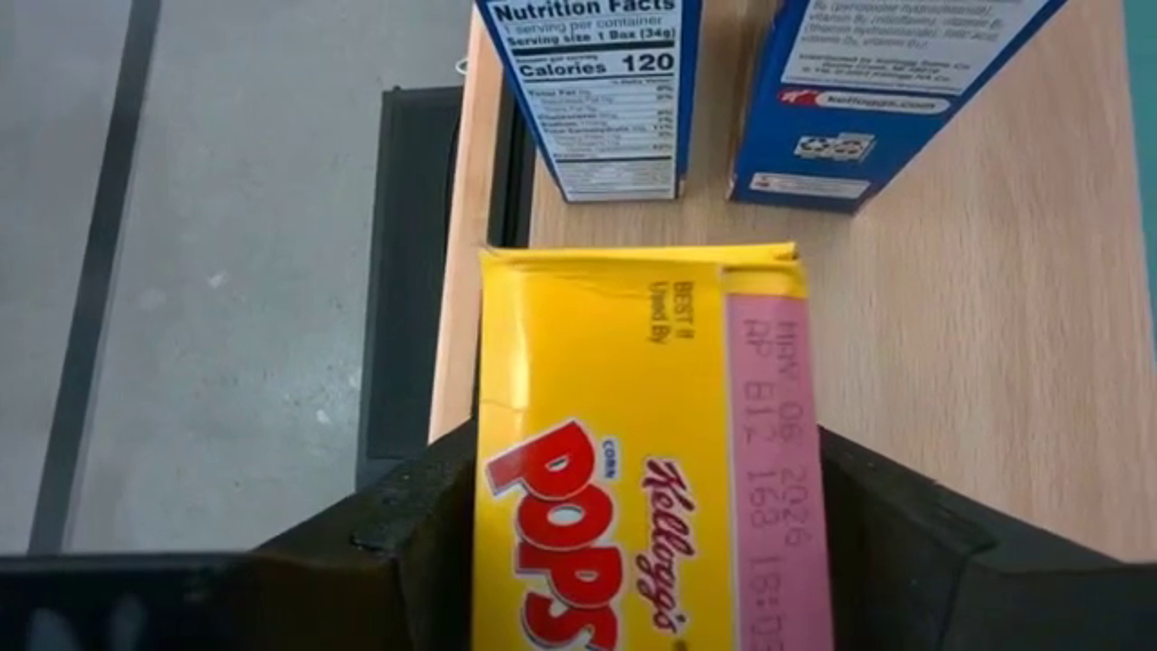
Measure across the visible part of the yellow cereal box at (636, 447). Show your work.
Physical size ≈ 4.1 cm
Edges: (478, 447), (818, 447)
Size in the image = 818 - 478 = 340 px
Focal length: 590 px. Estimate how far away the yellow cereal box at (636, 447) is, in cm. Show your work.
Depth = focal length × physical size / size in the image = 590 × 4.1 / 340 = 7.1 cm
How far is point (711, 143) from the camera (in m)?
0.199
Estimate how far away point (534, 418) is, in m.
0.069
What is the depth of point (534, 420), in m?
0.068
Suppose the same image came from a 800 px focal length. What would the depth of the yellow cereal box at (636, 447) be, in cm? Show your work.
Depth = focal length × physical size / size in the image = 800 × 4.1 / 340 = 9.6 cm
